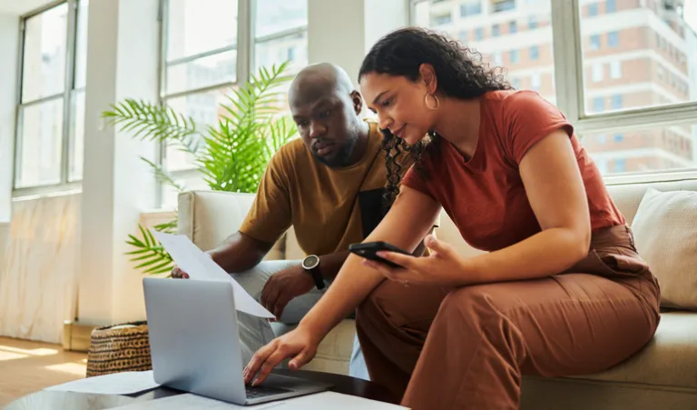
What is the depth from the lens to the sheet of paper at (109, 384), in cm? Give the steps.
Edge pixels: (45, 389), (160, 385)
True span parallel to the image plane ≈ 19.2 cm
Span in pixels = sqrt((160 - 45)^2 + (389 - 385)^2) = 115 px
Focal length ≈ 660 px
Distance = focal length * true span / span in pixels = 660 * 19.2 / 115 = 110.2 cm
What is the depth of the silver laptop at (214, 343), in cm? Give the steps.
Edge pixels: (153, 377), (327, 384)
True span parallel to the image plane ≈ 25.8 cm
Span in pixels = sqrt((327 - 153)^2 + (384 - 377)^2) = 174 px
Distance = focal length * true span / span in pixels = 660 * 25.8 / 174 = 97.9 cm
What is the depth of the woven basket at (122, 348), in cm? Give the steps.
Edge pixels: (87, 352), (149, 345)
True span parallel to the image plane ≈ 23.7 cm
Span in pixels = sqrt((149 - 87)^2 + (352 - 345)^2) = 62 px
Distance = focal length * true span / span in pixels = 660 * 23.7 / 62 = 252.3 cm
